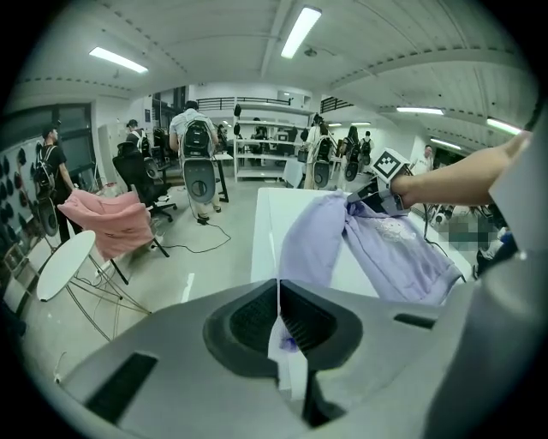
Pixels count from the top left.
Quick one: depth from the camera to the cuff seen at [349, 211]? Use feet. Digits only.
1.3
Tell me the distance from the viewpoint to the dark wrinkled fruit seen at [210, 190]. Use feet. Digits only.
no dark wrinkled fruit visible
